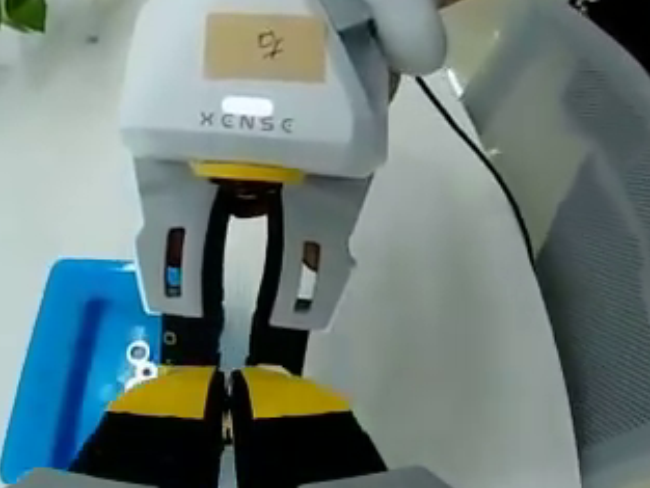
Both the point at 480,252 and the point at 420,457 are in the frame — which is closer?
the point at 420,457

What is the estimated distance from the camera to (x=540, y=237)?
1.334 feet

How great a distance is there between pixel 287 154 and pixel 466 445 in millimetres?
266

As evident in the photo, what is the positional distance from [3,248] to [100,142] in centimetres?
15.6

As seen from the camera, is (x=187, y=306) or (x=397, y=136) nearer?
(x=187, y=306)

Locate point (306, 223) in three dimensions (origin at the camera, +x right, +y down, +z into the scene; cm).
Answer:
(-0.7, -0.7, 15.8)

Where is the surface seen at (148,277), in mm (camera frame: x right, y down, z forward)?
(-66, 14, 156)

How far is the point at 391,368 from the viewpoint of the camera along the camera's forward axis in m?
0.304

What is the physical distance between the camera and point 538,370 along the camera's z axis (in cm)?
30.4

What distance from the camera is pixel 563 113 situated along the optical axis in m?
0.377

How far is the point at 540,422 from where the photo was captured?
0.280 metres

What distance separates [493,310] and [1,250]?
16.91 inches

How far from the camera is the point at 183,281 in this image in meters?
0.158

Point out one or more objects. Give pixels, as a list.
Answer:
- mesh office chair [630,252]

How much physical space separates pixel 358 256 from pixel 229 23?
11.11 inches

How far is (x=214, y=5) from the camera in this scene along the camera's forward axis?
0.271 ft

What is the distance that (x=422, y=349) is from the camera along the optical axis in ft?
1.024

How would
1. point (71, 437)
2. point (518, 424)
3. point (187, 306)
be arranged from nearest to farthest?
point (187, 306) → point (71, 437) → point (518, 424)
